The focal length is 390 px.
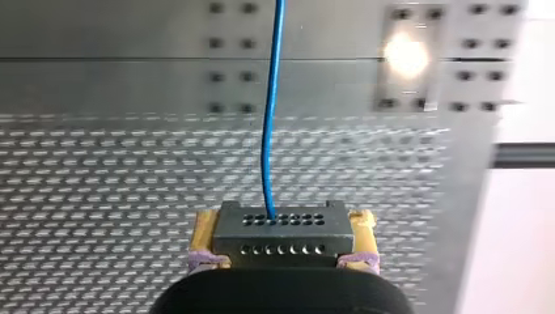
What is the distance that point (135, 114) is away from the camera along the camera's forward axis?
1.288 ft

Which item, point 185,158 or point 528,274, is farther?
point 528,274

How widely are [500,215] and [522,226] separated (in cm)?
3.6

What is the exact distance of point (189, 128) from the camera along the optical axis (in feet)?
1.307

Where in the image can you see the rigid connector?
(282, 226)

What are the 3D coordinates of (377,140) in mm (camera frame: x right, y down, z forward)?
(102, -28, 407)

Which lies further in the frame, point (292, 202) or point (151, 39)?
point (292, 202)

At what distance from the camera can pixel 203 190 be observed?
0.421 meters

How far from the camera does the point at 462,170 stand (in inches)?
16.52

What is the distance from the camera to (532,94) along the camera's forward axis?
1.423 ft

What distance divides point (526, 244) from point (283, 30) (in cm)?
40.2

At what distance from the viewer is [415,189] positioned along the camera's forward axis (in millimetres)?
426

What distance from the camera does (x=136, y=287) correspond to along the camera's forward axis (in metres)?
0.457

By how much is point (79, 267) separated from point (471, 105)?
0.456m

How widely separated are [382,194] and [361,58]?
5.74 inches

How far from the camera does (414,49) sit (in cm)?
37.5

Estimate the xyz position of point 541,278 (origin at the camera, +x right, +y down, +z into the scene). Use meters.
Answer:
(0.345, 0.145, 0.520)

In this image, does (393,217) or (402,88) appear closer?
(402,88)
